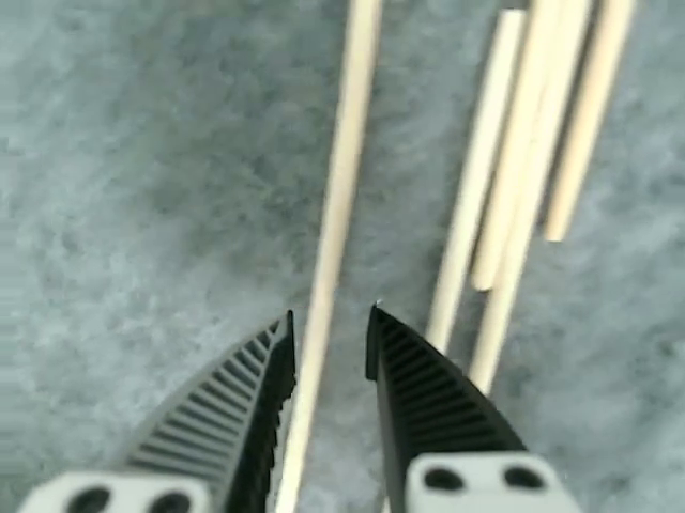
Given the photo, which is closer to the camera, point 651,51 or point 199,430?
point 199,430

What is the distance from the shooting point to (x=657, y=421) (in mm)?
136

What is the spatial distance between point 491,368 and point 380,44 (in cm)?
8.8

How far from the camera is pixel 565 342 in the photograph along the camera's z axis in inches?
5.16

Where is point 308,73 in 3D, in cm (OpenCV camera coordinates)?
(-0.8, -4.4, 11.6)

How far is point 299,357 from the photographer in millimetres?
138

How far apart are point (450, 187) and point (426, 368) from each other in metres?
0.046

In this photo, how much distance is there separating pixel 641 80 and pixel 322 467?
0.134 meters

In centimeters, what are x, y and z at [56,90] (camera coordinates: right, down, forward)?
(-7.2, -4.2, 12.2)

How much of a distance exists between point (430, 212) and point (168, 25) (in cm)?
7.8

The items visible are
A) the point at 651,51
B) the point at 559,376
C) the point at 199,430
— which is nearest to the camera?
the point at 199,430

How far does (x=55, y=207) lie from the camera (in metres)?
0.131

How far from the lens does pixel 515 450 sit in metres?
0.079

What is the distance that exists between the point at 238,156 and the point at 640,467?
0.472 ft

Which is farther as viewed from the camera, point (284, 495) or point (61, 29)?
point (284, 495)

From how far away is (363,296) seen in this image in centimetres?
13.1

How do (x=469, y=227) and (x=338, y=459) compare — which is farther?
(x=338, y=459)

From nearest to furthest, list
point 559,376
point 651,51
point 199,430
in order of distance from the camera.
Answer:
point 199,430 < point 651,51 < point 559,376

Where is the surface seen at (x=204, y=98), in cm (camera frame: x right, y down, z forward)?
(-3.4, -3.9, 12.0)

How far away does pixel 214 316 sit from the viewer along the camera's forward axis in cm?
13.6

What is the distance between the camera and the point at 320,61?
115 mm

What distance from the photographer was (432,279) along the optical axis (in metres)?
0.128
